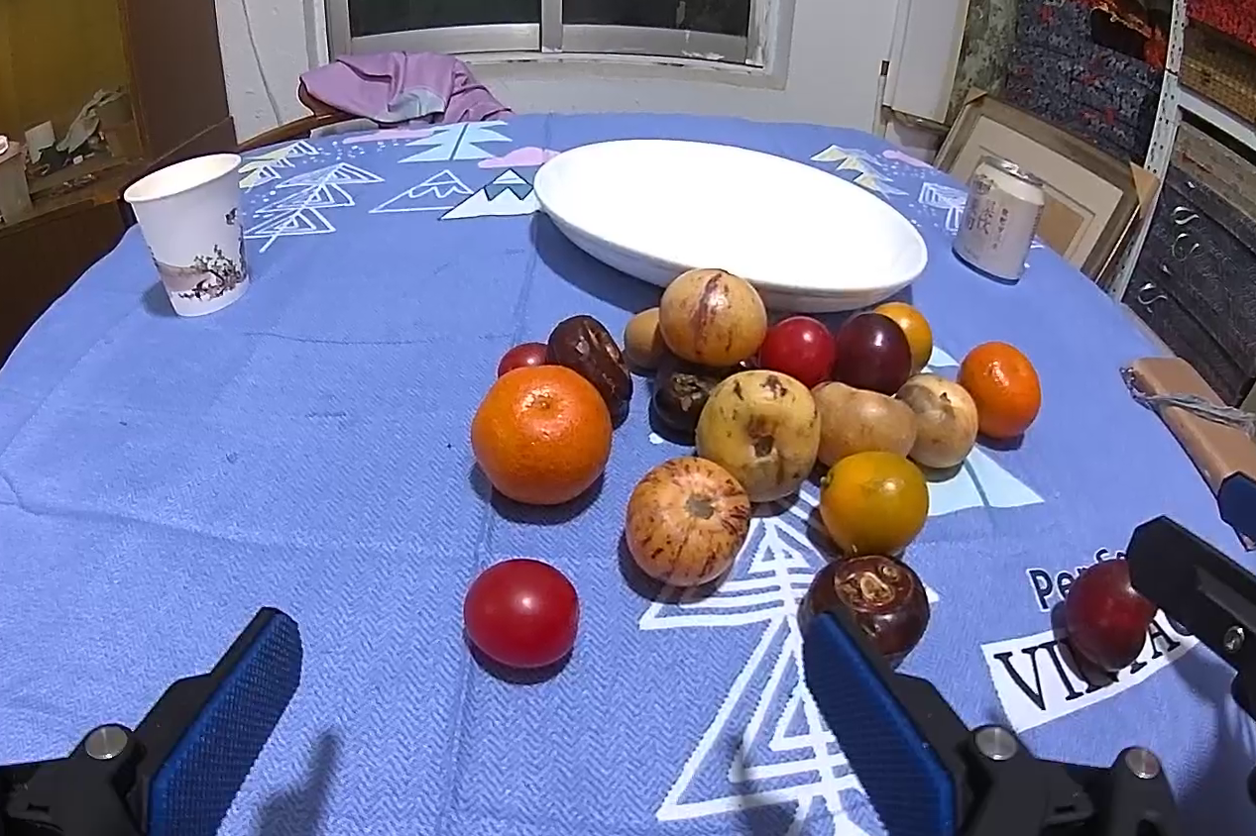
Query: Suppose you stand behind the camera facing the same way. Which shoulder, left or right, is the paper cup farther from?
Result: right
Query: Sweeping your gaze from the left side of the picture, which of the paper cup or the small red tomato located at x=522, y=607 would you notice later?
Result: the small red tomato
